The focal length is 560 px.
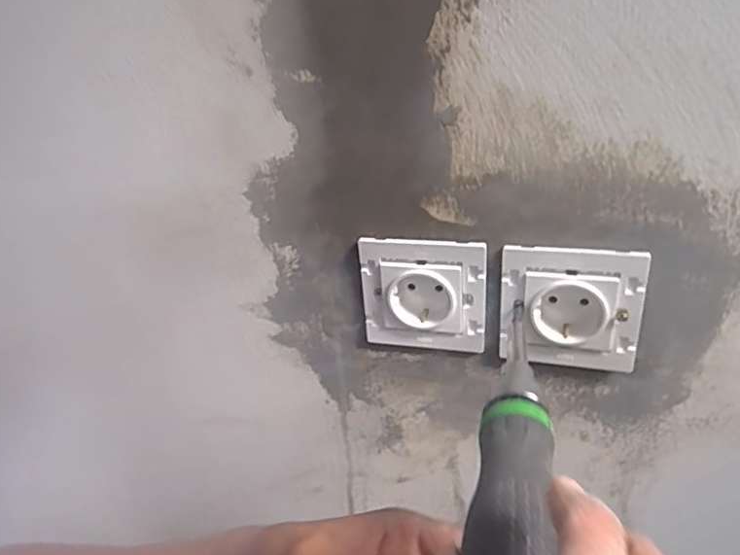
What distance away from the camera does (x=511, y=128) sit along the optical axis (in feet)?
1.021

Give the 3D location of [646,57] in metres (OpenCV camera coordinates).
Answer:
(0.137, -0.109, 0.277)

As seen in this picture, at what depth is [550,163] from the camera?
31.5 cm

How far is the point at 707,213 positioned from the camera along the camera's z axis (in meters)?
0.303

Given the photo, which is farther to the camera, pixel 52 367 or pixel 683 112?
pixel 52 367

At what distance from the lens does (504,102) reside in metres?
0.306

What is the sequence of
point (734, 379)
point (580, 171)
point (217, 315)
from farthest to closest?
point (217, 315), point (734, 379), point (580, 171)

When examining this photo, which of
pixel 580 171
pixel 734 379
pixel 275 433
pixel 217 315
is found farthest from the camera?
pixel 275 433

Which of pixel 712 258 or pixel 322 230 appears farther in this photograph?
pixel 322 230

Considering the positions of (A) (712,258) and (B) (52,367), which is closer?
(A) (712,258)

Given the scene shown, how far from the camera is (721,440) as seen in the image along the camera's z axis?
1.213 feet

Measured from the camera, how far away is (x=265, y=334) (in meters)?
0.433

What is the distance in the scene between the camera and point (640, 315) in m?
0.335

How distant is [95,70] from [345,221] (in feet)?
0.606

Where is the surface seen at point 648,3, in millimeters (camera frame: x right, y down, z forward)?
(132, -130, 265)

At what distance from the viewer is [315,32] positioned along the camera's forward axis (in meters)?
0.315

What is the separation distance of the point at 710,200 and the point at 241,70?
27.8 cm

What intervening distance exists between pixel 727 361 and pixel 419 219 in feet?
0.681

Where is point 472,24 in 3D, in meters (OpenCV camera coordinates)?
(0.054, -0.133, 0.292)

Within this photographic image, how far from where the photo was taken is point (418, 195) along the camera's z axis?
1.120 feet

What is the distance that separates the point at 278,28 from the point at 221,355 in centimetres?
26.1

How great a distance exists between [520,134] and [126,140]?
0.257 m

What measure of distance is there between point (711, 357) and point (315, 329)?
0.263 m
